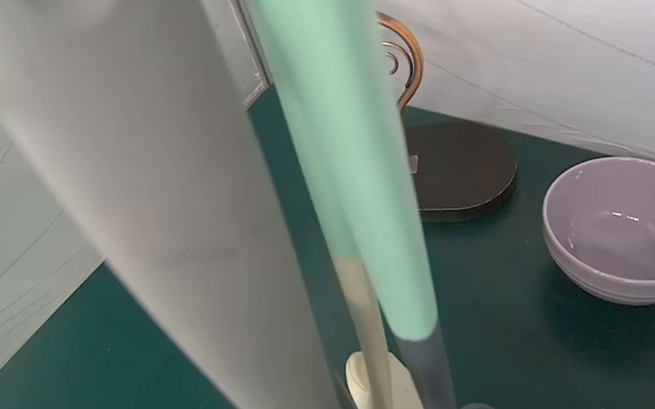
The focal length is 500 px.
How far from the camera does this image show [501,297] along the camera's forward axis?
18.02 inches

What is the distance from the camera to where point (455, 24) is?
528 mm

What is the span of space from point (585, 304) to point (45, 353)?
52.9 cm

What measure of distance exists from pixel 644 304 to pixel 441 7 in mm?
317

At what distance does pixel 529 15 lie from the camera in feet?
1.569

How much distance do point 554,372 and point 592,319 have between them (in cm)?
5.6

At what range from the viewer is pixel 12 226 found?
0.537 m

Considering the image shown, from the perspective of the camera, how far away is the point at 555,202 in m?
0.433

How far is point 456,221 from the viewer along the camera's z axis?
52.1cm

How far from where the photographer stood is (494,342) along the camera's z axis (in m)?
0.435

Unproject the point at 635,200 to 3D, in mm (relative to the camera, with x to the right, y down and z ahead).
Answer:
(260, -5, 443)

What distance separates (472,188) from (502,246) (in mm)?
63

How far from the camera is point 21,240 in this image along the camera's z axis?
0.549 meters

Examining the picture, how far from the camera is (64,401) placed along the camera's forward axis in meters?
0.486

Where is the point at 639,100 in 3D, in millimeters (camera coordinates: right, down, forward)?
(290, -92, 480)

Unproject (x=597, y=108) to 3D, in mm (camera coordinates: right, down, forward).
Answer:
(266, -91, 508)
